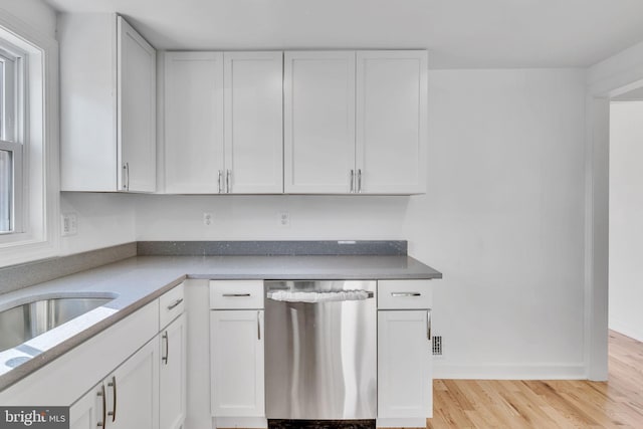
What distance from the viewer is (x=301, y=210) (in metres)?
2.72

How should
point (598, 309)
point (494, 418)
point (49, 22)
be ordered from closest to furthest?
point (49, 22)
point (494, 418)
point (598, 309)

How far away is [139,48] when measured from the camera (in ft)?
7.05

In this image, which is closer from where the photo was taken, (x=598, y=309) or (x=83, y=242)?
(x=83, y=242)

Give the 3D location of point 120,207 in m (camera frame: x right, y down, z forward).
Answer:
(-1.32, -0.05, 2.52)

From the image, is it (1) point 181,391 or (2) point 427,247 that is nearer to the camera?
(1) point 181,391

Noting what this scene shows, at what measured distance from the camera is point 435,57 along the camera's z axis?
8.20 ft

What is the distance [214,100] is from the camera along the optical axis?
7.77 feet

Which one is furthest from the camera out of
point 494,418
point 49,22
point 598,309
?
point 598,309

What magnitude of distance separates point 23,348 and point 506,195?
279 centimetres

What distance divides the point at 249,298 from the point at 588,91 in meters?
2.71

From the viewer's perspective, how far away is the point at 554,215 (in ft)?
9.05

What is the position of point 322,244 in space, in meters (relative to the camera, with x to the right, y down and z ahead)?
(0.00, 0.21, 2.71)

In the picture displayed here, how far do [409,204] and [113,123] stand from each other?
6.26 feet

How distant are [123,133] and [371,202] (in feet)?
5.28

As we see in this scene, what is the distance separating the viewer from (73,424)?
111 centimetres

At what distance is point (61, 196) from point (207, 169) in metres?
0.77

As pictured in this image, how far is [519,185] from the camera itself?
2.76 m

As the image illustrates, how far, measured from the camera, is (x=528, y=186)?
2.76m

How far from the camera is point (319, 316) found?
2039mm

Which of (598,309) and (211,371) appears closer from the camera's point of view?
(211,371)

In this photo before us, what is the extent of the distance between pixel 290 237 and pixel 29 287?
1.50 meters

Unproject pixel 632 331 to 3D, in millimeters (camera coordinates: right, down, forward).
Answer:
(2929, 1098, 3615)
